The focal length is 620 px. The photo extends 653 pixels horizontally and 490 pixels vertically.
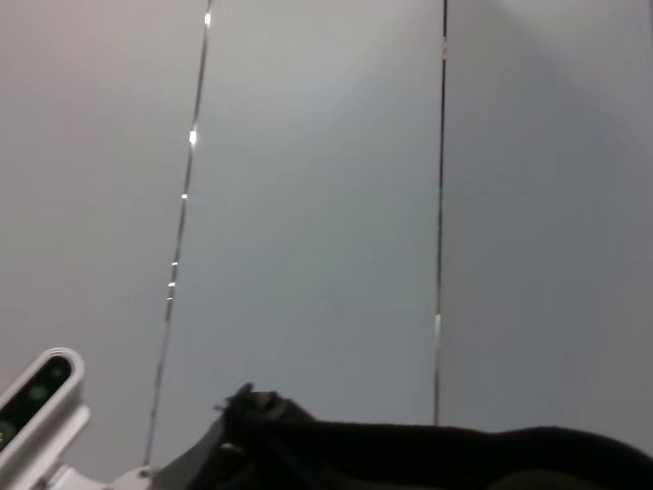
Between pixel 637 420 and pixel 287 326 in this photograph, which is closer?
pixel 637 420

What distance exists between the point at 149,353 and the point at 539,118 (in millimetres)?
561

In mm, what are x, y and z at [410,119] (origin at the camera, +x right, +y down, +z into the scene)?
(117, -191, 935)

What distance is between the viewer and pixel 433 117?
3.114ft

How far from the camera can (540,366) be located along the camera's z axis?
716 millimetres

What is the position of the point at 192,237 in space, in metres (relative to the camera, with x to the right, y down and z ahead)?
(-0.182, -0.012, 0.798)

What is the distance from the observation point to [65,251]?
0.75 m

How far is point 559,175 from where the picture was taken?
73.1 centimetres

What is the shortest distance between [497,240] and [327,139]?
0.908ft

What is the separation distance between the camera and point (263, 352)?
80.5cm

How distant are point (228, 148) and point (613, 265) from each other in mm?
495

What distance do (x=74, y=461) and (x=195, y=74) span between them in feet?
1.66

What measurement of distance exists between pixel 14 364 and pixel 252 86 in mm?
461

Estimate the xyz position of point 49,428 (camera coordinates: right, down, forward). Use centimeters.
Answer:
(-13.7, 8.8, 30.2)

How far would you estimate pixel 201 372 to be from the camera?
77.5 centimetres

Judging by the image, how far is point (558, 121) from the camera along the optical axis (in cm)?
74.3

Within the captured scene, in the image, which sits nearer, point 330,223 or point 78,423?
point 78,423

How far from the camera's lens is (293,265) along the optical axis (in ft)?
2.75

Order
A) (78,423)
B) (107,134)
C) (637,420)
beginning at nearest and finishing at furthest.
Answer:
1. (78,423)
2. (637,420)
3. (107,134)

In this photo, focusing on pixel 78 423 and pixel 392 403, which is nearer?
pixel 78 423

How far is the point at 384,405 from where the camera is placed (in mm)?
846

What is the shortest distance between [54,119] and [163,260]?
0.22 metres

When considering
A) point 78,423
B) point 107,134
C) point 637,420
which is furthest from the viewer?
point 107,134
